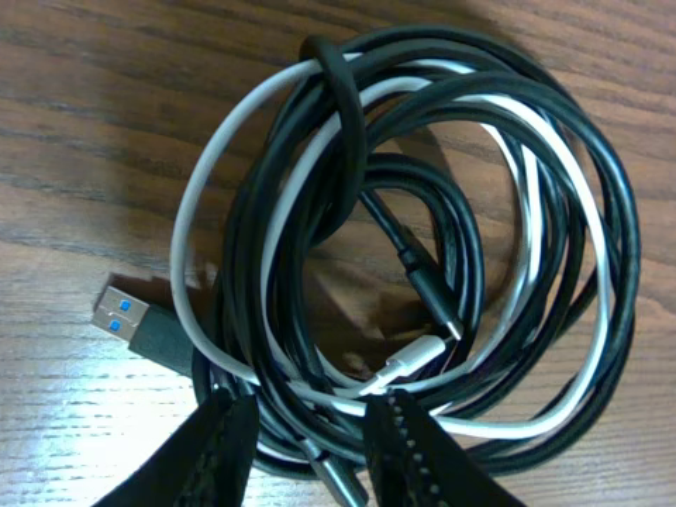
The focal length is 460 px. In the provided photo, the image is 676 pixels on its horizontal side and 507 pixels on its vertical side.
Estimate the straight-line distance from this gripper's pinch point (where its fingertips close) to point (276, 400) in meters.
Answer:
0.009

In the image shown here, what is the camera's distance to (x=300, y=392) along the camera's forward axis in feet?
0.34

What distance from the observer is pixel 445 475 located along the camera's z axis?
0.06m

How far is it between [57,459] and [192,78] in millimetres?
115

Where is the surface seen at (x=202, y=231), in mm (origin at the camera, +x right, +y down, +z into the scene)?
(-39, -6, 128)

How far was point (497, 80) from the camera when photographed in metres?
0.11

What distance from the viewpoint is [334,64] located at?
8.7 cm

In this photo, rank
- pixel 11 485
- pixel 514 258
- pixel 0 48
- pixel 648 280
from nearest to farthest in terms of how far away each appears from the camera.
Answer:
pixel 0 48, pixel 11 485, pixel 514 258, pixel 648 280

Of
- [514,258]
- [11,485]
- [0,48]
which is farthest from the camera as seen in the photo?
[514,258]

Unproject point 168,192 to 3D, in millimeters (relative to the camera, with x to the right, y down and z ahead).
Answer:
(-47, -17, 123)

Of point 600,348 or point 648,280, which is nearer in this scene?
point 600,348

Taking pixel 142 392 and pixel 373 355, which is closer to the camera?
pixel 142 392

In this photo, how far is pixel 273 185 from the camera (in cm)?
9.0

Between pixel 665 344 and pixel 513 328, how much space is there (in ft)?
0.33

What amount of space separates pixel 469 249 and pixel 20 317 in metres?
0.13

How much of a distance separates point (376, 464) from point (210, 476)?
0.03 metres

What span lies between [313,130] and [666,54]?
0.15 metres

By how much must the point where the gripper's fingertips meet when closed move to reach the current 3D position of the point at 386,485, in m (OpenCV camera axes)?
(0.016, 0.010, -0.009)

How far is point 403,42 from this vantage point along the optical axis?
0.11 m

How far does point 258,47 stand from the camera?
4.85 inches

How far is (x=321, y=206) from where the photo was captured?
9.8 cm

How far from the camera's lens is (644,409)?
8.14 inches

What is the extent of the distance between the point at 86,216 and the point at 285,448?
8.0cm

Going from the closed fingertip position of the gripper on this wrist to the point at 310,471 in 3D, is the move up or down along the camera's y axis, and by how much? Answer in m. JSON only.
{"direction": "down", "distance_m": 0.025}

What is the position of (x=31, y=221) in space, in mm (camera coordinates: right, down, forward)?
(-79, -8, 113)

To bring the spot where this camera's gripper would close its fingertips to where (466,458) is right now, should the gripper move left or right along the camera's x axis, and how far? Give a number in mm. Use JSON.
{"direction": "right", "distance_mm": 25}

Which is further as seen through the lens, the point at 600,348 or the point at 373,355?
the point at 373,355
